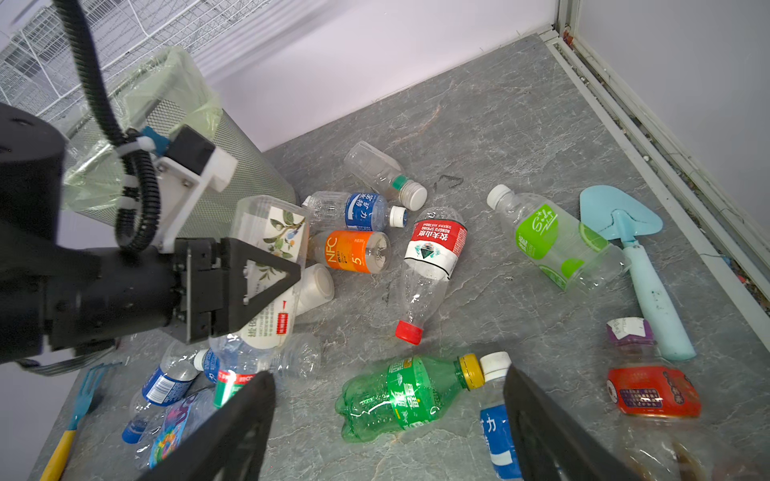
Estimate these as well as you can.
Question: Which of the white-capped bottle at (373, 166) or the pale blue trowel could the wrist camera touch with a shorter straight move?
Answer: the pale blue trowel

Question: From the viewpoint of someone standing in front of the camera but facing toward the lens, on which side, left or right, does the white-capped bottle at (373, 166) sit relative to the pale blue trowel?
Answer: right

Question: With a barrier placed midway between the pale blue trowel and the white-capped bottle at (373, 166), which side of it in the image, right or left, would the arm reach to grab the white-capped bottle at (373, 166)?
Answer: left

Question: Suppose a depth sensor read the pale blue trowel as exactly as far away as the white-capped bottle at (373, 166), and the reading for the white-capped bottle at (373, 166) was accurate. Was the reading for the pale blue trowel too high or too low?
Answer: too high

